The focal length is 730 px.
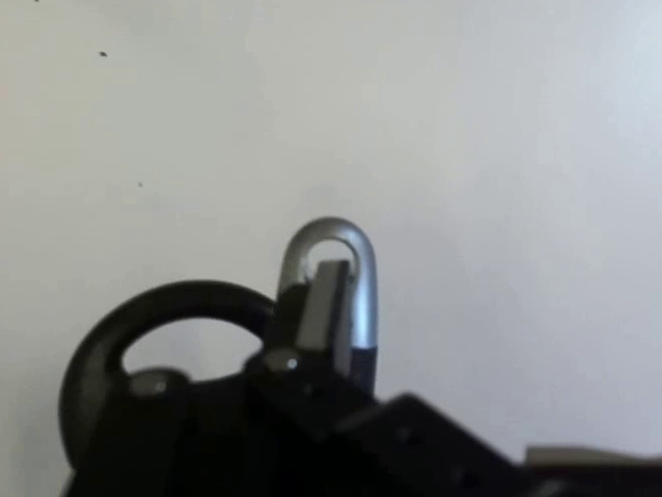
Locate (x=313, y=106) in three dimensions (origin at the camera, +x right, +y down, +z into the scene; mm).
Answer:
(-8, -72, 371)

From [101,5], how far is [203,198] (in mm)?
112

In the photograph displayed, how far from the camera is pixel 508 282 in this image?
0.362 m

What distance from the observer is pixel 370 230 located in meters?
0.363

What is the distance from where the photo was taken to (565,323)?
1.181 feet

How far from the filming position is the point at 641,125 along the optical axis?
37.8cm

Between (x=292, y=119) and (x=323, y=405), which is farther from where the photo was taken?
(x=292, y=119)

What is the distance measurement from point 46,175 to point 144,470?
0.291 meters

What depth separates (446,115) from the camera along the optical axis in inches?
14.72

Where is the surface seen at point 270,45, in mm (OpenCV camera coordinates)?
(-30, -104, 375)

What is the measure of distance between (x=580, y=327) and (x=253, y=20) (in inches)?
8.94

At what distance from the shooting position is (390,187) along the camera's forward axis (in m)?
0.366

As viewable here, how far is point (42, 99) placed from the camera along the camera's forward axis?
1.198 feet

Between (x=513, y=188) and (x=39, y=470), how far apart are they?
0.829 feet

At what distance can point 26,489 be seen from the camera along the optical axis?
0.336 meters

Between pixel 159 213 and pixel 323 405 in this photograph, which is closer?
pixel 323 405

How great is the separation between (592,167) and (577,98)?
0.127 ft

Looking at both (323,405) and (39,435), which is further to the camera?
(39,435)

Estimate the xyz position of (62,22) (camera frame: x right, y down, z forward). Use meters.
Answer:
(-0.131, -0.112, 0.372)

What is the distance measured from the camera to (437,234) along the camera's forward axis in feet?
1.193

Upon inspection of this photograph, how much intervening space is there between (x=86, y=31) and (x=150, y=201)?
0.093 m
